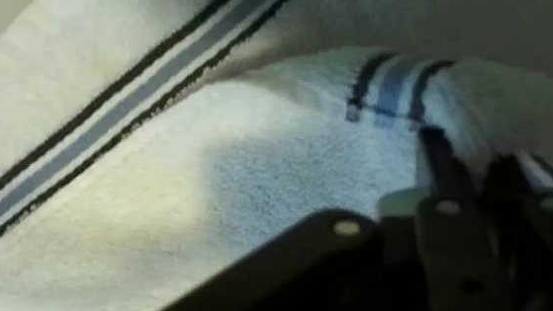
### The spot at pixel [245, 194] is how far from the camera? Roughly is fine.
22 centimeters

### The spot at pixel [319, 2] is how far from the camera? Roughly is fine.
22 centimeters

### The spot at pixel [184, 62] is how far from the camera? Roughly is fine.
23 centimeters

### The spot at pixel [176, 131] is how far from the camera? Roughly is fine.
23 centimeters

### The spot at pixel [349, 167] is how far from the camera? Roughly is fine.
20 centimeters

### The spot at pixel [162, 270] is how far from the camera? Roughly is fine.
25 centimeters

